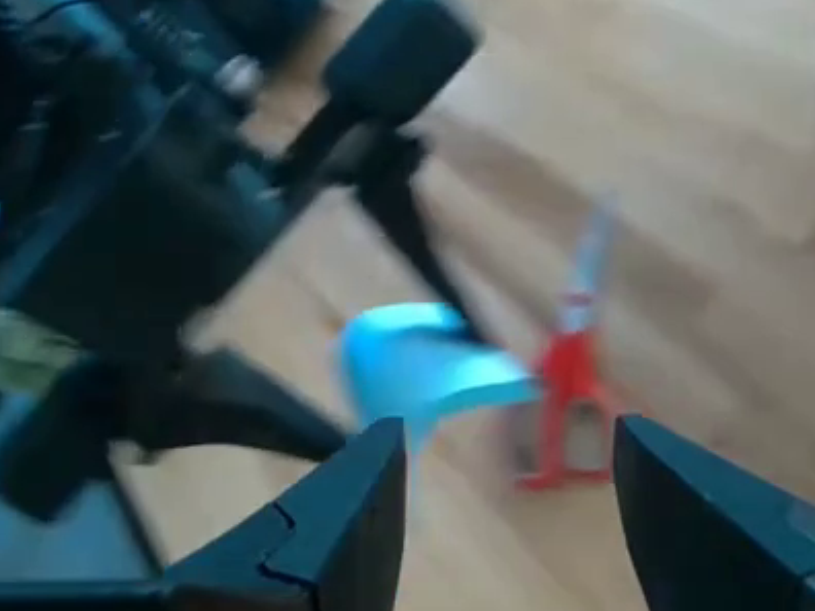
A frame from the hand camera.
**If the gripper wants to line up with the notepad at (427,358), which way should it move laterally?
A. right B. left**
B

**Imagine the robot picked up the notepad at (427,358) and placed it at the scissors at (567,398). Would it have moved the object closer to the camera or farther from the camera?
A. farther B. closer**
A

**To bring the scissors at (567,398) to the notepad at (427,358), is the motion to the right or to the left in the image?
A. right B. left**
B

